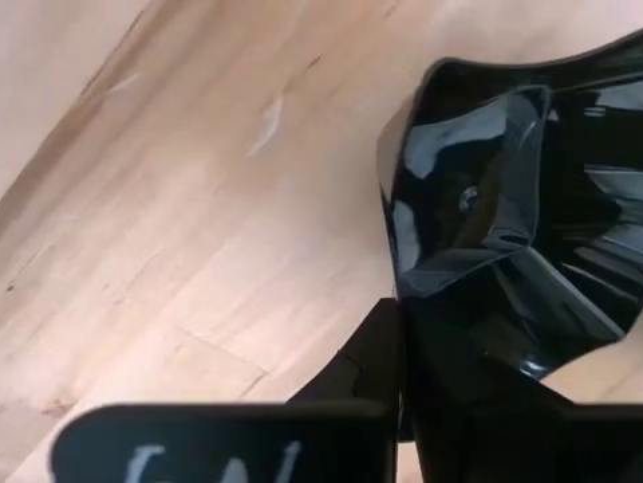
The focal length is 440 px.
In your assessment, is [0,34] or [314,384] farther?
[0,34]

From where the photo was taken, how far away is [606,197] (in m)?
0.094

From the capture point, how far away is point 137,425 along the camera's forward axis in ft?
0.113

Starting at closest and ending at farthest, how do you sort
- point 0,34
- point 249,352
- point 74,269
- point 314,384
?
point 314,384, point 0,34, point 74,269, point 249,352

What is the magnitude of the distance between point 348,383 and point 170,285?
0.259ft

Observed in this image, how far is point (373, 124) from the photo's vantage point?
112mm

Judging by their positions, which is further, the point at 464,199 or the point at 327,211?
the point at 327,211

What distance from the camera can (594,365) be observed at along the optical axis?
0.182 m

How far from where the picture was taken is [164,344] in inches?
5.37

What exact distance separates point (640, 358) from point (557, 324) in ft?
0.414

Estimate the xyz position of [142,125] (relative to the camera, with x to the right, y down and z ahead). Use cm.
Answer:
(-4.1, -2.7, 10.5)

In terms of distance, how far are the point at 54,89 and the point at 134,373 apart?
8.5 centimetres

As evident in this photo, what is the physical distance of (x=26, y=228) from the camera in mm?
113

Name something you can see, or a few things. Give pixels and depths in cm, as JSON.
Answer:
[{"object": "glossy black mini plate", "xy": [547, 188], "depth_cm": 9.6}]

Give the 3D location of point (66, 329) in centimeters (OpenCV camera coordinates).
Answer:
(-7.1, 2.5, 12.8)

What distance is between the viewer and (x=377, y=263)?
0.441 ft

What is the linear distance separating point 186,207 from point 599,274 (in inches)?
4.11

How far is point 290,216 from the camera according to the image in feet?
0.399
